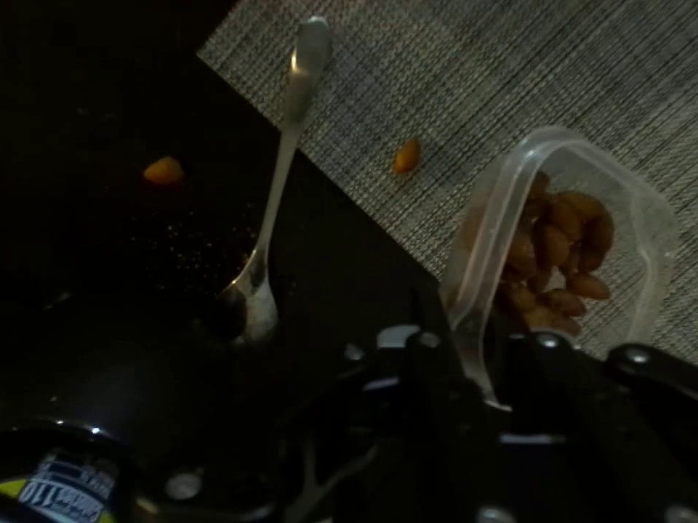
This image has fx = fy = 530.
### How far is the point at (367, 67) from the spoon at pixel (301, 87)? No need to be exact.
approx 0.03 meters

### I want the one farther from the camera, the spoon at pixel (301, 87) or the point at (368, 386).
The spoon at pixel (301, 87) is the more distant one.

### Give me the range from the camera to the point at (359, 343). No need to be exact.
Close to 0.29 meters.

### camera distance: the point at (530, 445) less than the point at (440, 312)? Return a boolean.
True

### Compute the depth of the point at (374, 59) in camera coordinates. No need to be exact.
That's 0.23 meters.

### Find the distance between the point at (530, 445) and the point at (440, 312). No need to be exact.
Approximately 0.05 meters.

### In this photo, does the point at (344, 127) lie less than 0.1 meters from the point the shot was taken from? Return a boolean.
False

### Along the viewing direction, how far away is the point at (367, 67)? No need to be exact.
Somewhere near 0.23 meters.

